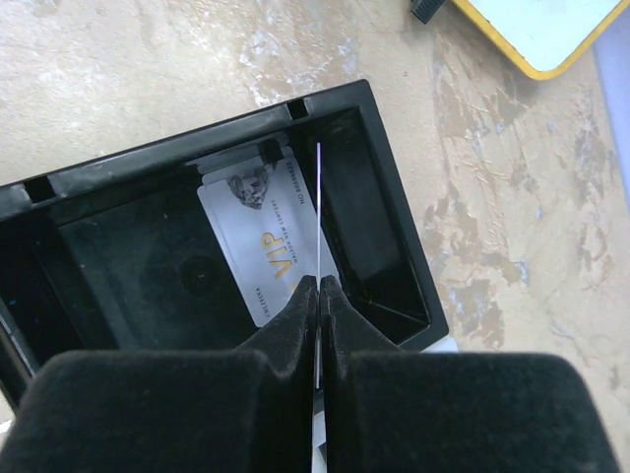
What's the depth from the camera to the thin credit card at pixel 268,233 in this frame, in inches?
approx. 8.5 inches
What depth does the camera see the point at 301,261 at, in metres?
approx. 0.223 metres
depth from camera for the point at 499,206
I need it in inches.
approx. 11.3 inches
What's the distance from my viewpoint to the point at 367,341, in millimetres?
approx. 85 millimetres
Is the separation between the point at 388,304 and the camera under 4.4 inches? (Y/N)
N
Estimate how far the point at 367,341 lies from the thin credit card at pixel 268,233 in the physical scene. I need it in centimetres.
approx. 14.0 centimetres
